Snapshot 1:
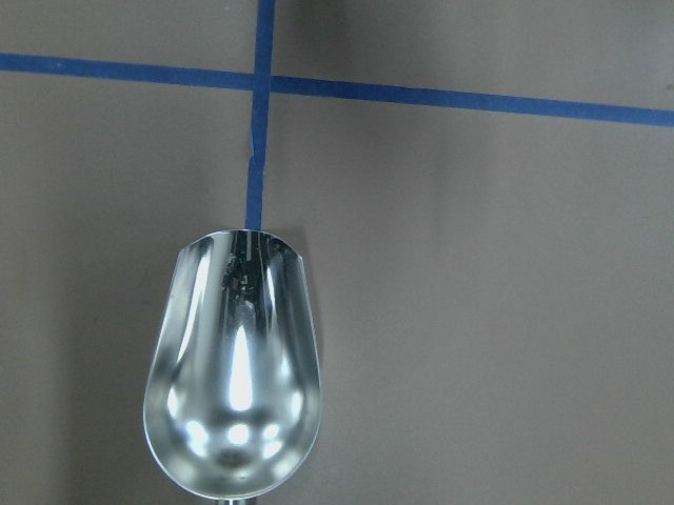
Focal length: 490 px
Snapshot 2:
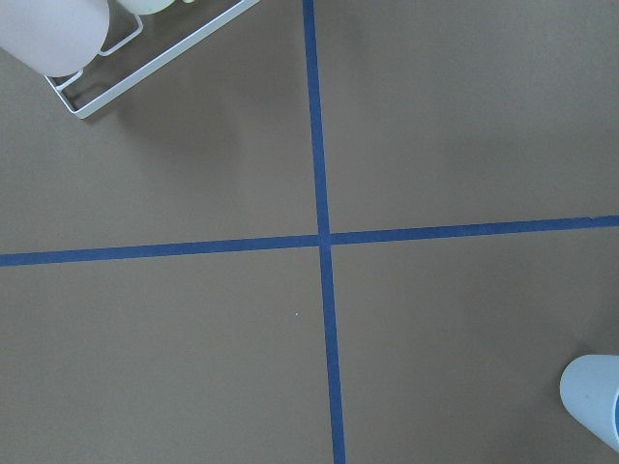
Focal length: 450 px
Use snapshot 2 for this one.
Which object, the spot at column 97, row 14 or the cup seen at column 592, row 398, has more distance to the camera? Looks like the cup seen at column 592, row 398.
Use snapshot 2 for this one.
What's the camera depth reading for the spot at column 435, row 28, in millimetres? Somewhere near 406 millimetres.
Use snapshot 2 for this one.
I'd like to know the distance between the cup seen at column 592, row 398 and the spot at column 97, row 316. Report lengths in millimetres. I get 408 millimetres.
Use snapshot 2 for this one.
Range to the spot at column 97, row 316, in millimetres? 383 millimetres or so.
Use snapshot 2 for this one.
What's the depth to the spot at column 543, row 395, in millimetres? 381 millimetres or so.
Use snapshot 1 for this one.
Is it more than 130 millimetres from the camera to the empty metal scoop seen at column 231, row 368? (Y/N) Y
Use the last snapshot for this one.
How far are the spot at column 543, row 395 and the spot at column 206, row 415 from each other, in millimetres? About 285 millimetres, straight-line.
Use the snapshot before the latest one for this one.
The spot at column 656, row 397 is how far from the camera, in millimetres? The spot at column 656, row 397 sits about 330 millimetres away.
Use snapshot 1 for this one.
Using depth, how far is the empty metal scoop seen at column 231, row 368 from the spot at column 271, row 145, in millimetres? That's roughly 135 millimetres.
